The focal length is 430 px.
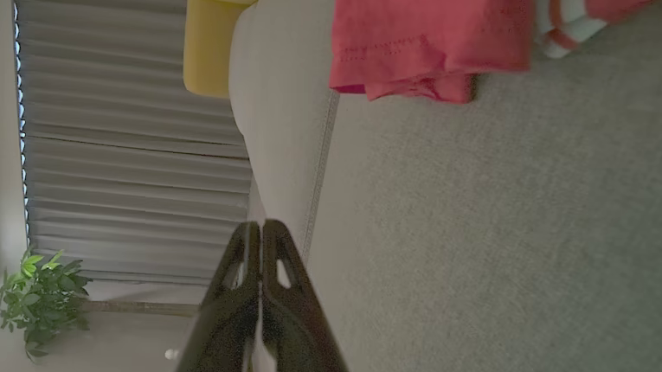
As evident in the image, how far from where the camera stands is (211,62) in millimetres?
2699

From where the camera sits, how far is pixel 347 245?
0.32 m

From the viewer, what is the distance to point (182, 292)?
3.94 metres

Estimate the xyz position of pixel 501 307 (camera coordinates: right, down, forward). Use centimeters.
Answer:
(6.4, 4.6, 17.3)

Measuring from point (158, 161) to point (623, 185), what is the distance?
3.89 m

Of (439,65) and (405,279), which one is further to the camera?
(405,279)

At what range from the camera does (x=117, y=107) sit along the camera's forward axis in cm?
341.5

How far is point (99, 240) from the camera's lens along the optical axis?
12.359 feet

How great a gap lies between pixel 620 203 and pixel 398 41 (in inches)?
3.99

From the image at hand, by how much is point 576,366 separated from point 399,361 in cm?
10.3

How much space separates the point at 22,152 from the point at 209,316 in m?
4.16

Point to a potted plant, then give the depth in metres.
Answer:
[44, 300], 2.929 metres

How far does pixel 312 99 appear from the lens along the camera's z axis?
60.9 cm

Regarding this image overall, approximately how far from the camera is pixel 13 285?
2.92 metres

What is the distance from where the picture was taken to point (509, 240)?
0.17 metres

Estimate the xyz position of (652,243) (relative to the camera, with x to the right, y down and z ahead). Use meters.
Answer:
(0.086, 0.016, 0.128)

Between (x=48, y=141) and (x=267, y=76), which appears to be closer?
(x=267, y=76)
